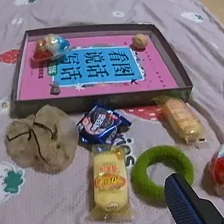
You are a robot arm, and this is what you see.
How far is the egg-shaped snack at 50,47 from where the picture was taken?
Approx. 44.0 cm
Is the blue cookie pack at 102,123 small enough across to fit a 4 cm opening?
No
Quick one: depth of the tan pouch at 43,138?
Approx. 29.5 cm
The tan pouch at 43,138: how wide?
Approx. 10.5 cm
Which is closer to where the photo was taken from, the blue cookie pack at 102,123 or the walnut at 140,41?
The blue cookie pack
